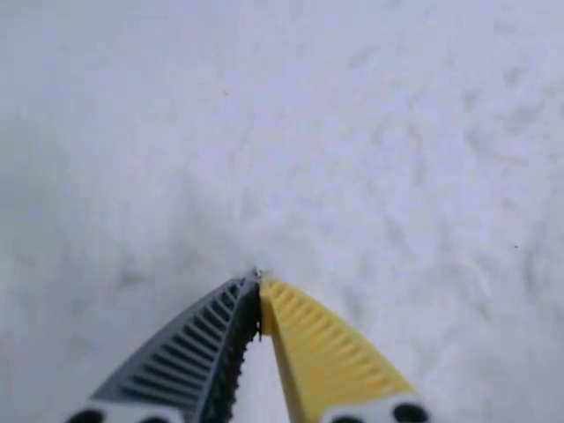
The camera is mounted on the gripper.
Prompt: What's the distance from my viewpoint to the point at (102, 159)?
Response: Approximately 17.4 cm.

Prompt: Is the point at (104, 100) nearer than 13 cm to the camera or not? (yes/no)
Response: no

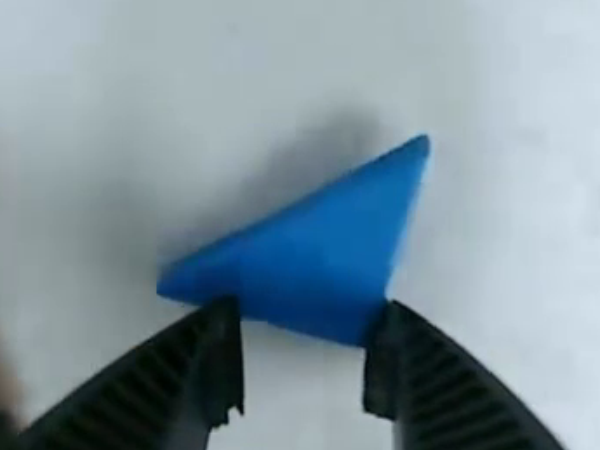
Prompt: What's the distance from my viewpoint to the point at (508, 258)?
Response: Approximately 14.4 cm.

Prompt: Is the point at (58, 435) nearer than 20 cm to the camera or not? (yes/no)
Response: yes

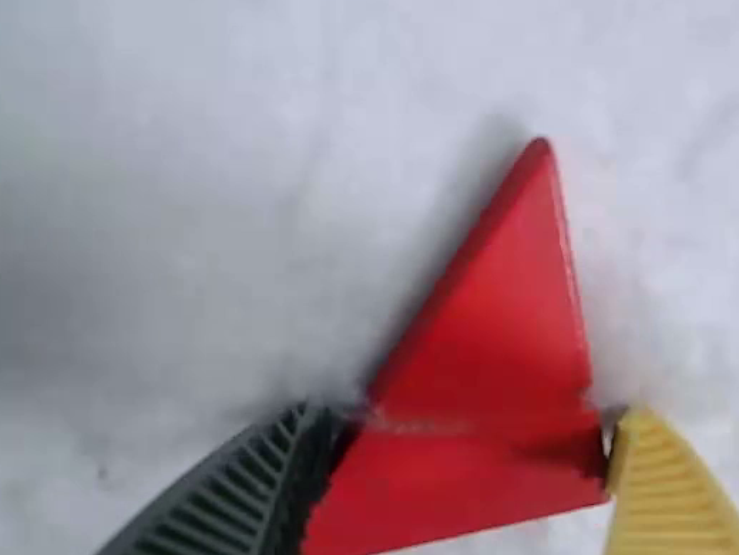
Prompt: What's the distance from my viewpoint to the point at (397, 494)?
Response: Approximately 12.1 cm.

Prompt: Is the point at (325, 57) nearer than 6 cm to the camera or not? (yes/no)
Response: no

